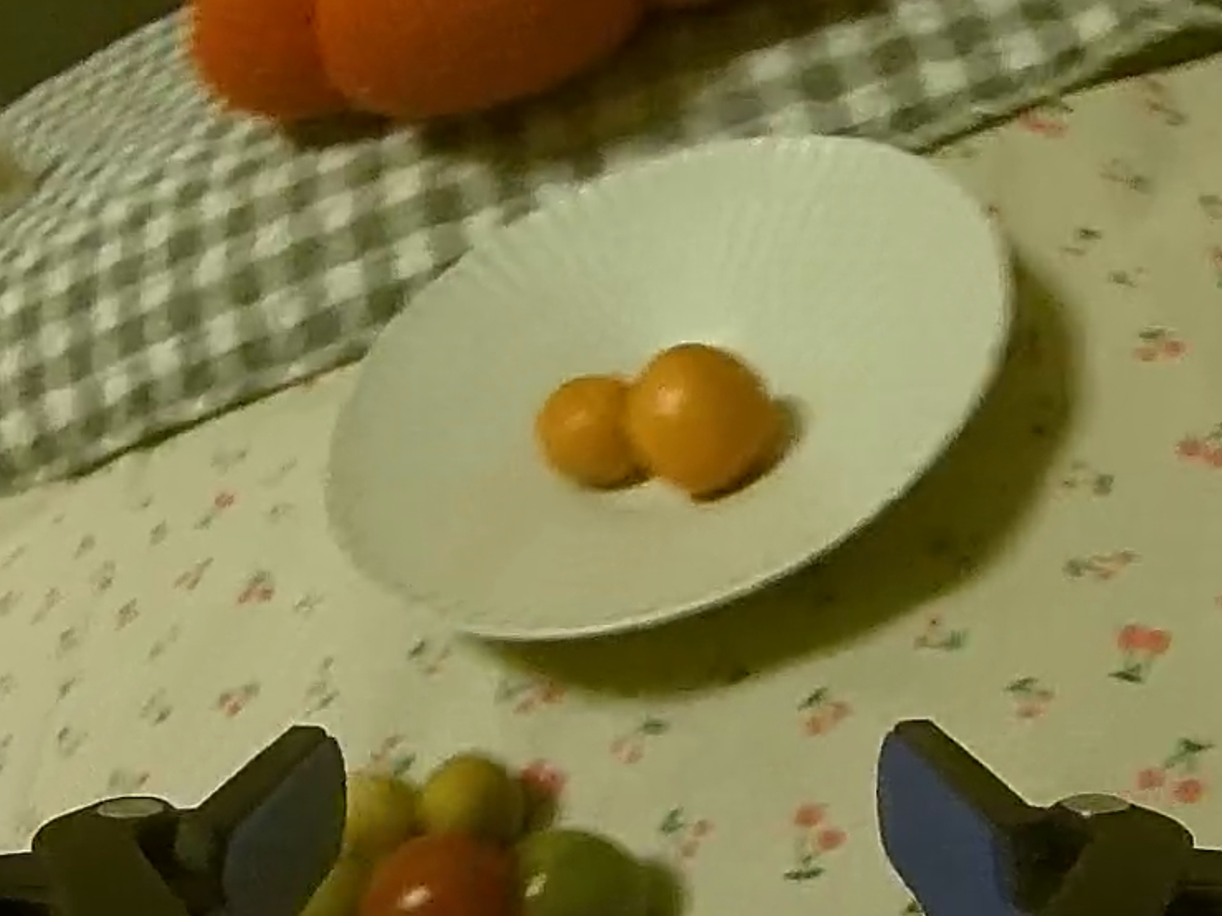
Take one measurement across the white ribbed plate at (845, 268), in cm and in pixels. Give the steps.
Actual size ≈ 20.8 cm
Edge pixels: (345, 550), (992, 226)
Size in the image = √((992 - 345)² + (550 - 226)²) = 724 px
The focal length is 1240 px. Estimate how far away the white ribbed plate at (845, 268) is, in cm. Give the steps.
Distance from the camera = focal length · actual size / size in the image = 1240 · 20.8 / 724 = 35.6 cm
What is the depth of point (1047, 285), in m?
0.374
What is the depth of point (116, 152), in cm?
64.7
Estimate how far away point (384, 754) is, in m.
0.337
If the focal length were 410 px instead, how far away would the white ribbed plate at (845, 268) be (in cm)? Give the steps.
Distance from the camera = focal length · actual size / size in the image = 410 · 20.8 / 724 = 11.8 cm
